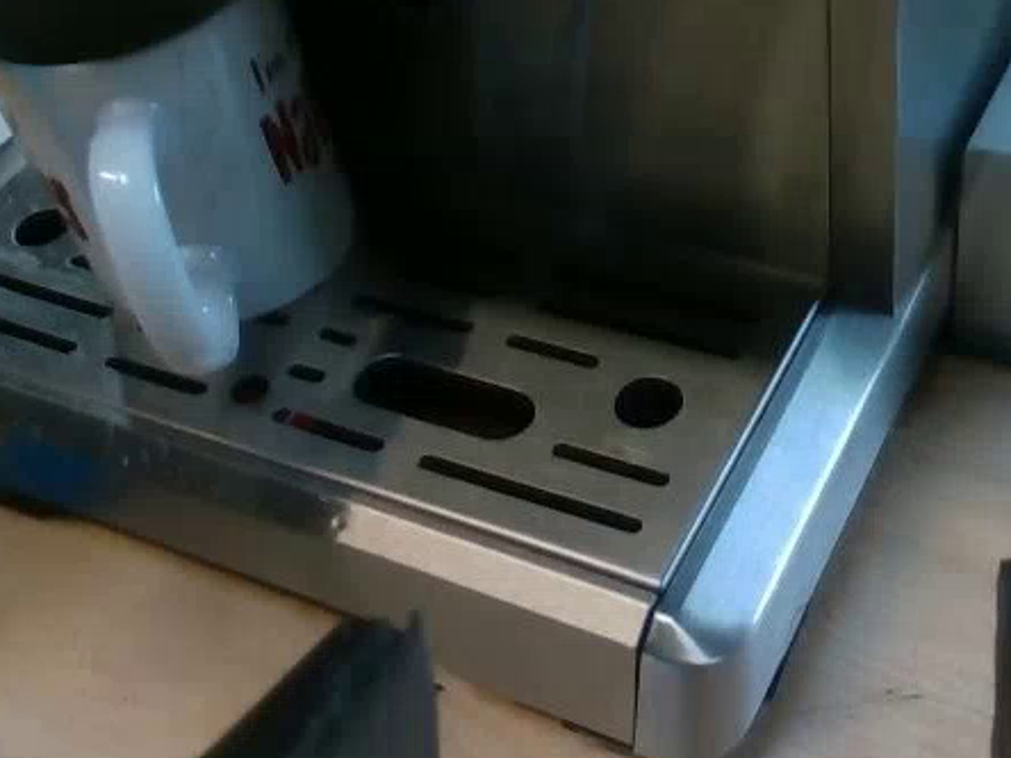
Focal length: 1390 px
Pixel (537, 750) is 0.0 cm above the table.
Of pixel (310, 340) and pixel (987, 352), pixel (987, 352) is lower.
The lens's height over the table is 34.3 cm.
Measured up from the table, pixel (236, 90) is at 13.0 cm.
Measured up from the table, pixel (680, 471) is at 5.8 cm.
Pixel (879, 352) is 5.2 cm above the table.
